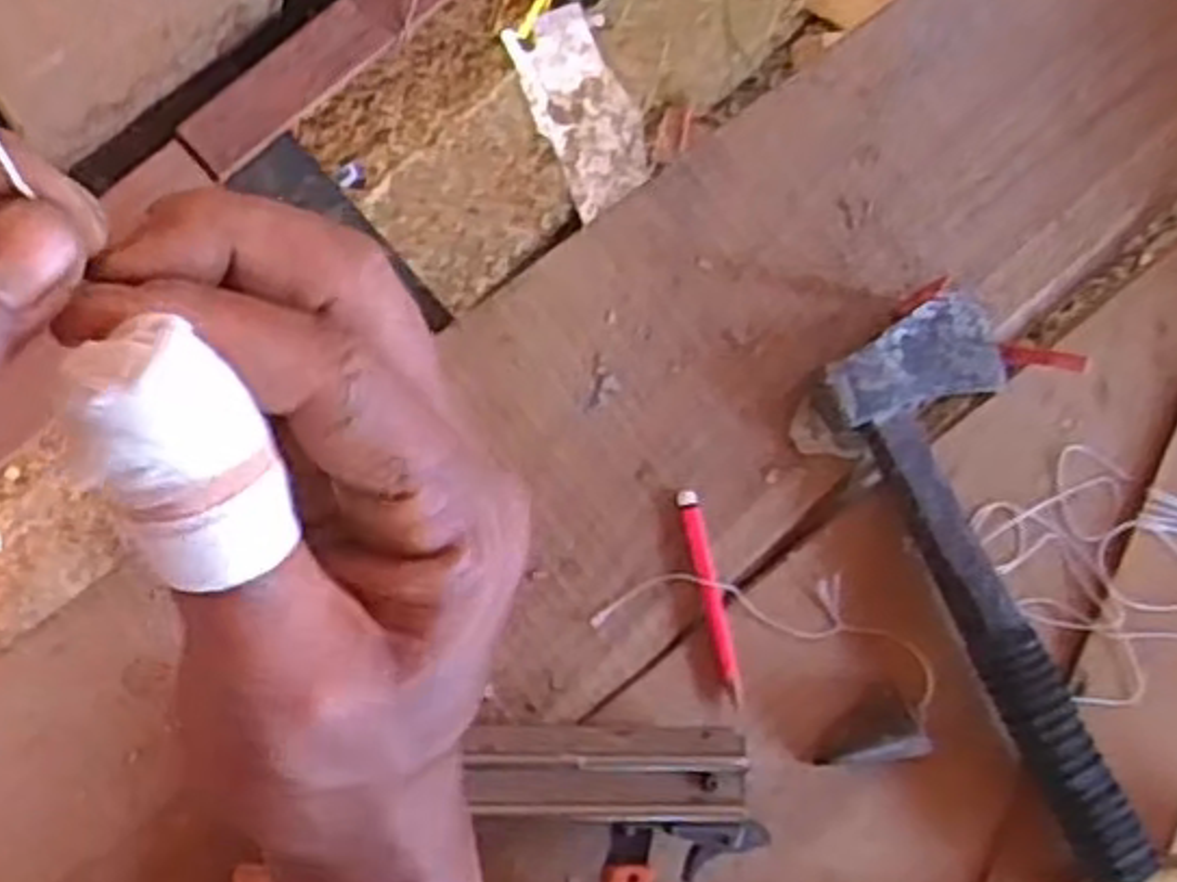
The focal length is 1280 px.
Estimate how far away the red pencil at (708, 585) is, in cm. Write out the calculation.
Opposite edges: (684, 489), (738, 702)
Actual size across the view ≈ 10.5 cm
Apparent size = sqrt((738 - 684)^2 + (702 - 489)^2) = 220 px
Depth = focal length * actual size / apparent size = 1280 * 10.5 / 220 = 61.1 cm
